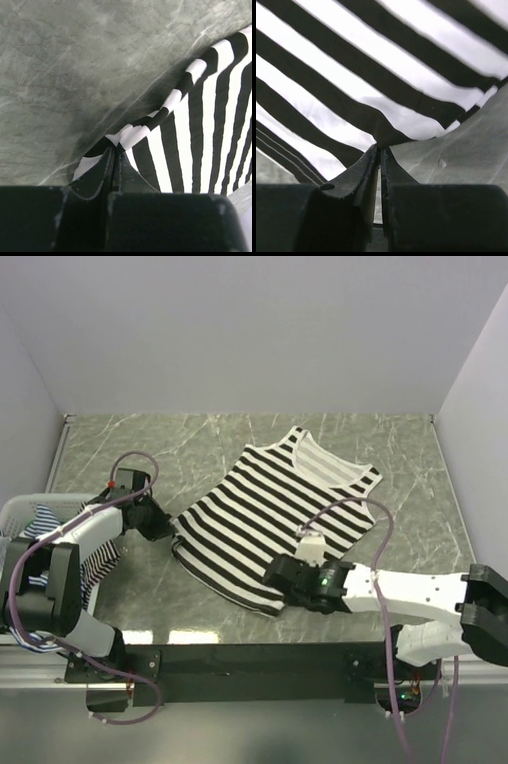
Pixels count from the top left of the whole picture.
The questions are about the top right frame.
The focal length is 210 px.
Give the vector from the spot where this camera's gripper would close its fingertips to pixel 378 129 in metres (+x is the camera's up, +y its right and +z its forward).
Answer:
(0.015, -0.001, 0.034)

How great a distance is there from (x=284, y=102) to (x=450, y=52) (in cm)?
15.2

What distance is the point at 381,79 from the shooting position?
0.563 feet

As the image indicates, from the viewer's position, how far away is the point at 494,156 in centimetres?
17.6

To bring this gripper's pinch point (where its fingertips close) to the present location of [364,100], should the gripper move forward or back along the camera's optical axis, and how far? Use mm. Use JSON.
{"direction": "forward", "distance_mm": 30}

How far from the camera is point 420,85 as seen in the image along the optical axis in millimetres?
167

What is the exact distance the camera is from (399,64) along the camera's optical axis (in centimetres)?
16.5

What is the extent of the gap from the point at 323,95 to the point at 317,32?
5.2 centimetres

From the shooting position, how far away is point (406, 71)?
16.6 centimetres

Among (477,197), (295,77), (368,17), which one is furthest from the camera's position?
(295,77)

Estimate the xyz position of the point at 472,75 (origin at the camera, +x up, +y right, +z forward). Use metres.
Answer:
(0.040, 0.070, 0.159)

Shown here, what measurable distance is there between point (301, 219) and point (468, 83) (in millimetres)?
160

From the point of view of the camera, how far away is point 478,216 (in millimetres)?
30

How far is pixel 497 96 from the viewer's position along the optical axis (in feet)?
0.530

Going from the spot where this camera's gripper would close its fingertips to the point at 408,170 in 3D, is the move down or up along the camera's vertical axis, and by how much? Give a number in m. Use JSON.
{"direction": "down", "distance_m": 0.024}

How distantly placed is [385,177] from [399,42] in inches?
4.47

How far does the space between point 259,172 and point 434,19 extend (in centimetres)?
22.9

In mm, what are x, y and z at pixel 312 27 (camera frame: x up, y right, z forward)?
(81, -56, 169)

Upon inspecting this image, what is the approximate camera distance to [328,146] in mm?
200

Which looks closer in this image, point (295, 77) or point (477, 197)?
point (477, 197)

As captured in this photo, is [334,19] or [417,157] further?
[417,157]

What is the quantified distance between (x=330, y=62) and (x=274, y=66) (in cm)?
5.4

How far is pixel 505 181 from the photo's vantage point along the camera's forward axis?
18.1cm

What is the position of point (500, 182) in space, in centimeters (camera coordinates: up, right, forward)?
(-5.1, 10.6, 18.2)

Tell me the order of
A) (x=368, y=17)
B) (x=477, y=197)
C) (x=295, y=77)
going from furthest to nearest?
(x=295, y=77), (x=368, y=17), (x=477, y=197)

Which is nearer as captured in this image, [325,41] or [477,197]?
[477,197]

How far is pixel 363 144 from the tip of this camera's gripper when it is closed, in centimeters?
4.4
